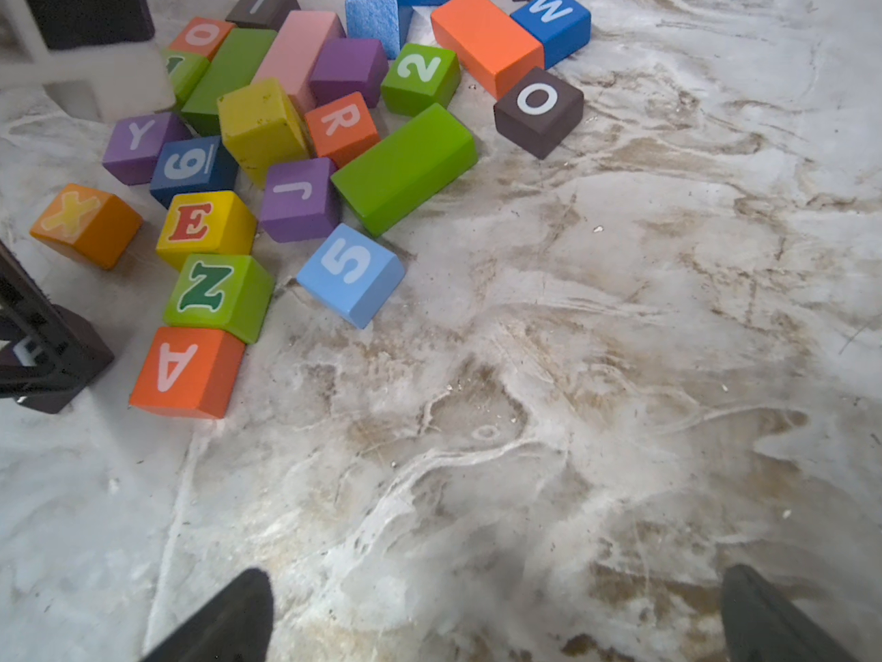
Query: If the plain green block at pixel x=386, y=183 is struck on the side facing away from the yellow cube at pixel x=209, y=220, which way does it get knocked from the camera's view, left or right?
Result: left
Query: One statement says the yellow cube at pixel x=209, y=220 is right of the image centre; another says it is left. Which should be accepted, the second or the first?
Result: the second
